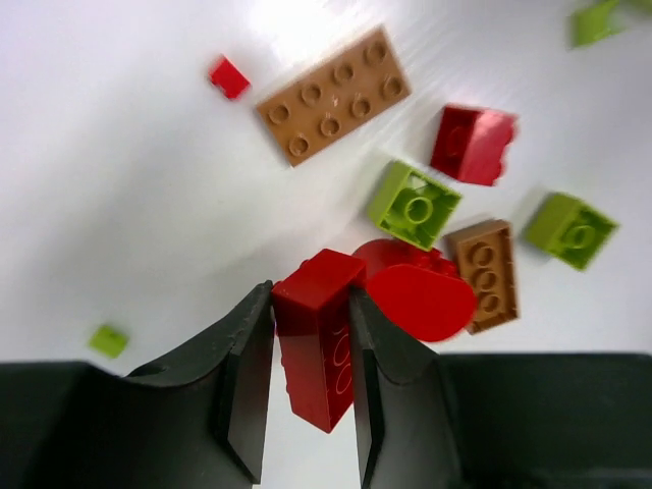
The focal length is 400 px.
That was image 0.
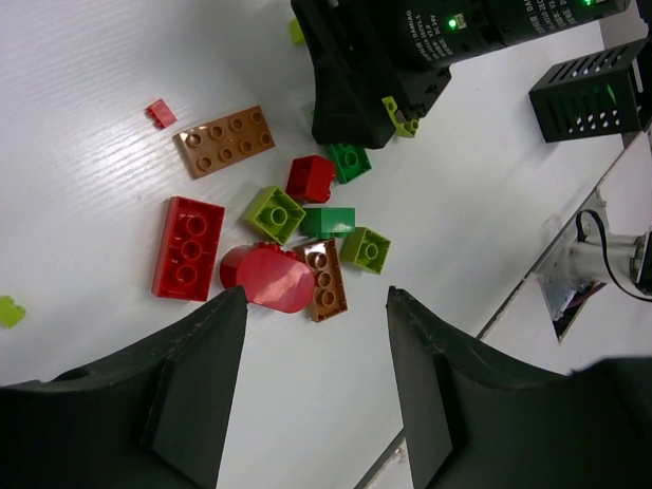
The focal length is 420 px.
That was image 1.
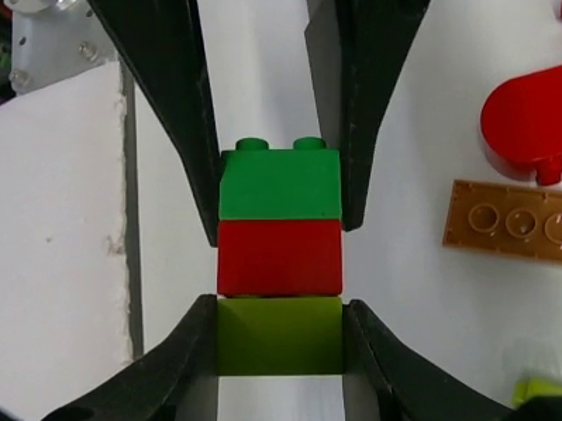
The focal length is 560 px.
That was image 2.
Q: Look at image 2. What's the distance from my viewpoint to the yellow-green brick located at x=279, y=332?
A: Its depth is about 135 mm.
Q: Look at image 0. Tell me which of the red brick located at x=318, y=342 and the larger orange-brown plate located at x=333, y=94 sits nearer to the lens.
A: The red brick is the nearer one.
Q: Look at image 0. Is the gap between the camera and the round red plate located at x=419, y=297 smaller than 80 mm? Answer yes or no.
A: No.
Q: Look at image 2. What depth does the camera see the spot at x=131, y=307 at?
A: Approximately 319 mm.
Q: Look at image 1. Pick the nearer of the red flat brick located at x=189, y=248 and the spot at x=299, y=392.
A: It looks like the red flat brick located at x=189, y=248 is nearer.
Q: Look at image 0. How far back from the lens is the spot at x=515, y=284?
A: Estimated at 226 mm.
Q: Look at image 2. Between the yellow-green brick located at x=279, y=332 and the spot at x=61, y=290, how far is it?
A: Around 244 mm, point to point.
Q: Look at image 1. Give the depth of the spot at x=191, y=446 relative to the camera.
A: About 94 mm from the camera.
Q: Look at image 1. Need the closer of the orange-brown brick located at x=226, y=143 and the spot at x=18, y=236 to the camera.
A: It's the spot at x=18, y=236.
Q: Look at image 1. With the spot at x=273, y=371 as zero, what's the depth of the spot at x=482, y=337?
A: Roughly 149 mm farther from the camera.
